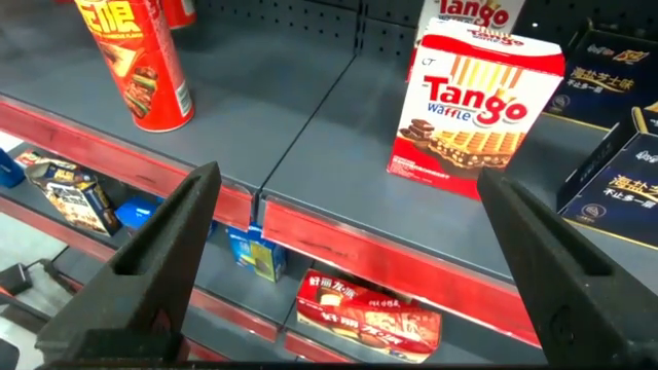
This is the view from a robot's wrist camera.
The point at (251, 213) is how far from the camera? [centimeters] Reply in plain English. Roughly 33.4 cm.
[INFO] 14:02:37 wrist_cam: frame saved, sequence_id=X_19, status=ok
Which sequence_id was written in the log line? X_19
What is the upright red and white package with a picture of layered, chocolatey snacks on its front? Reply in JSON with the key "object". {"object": "box of Tango Waffle"}
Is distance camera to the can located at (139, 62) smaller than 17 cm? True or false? false
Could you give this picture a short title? Gripper over snack shelves
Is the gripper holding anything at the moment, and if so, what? Nothing, it's empty
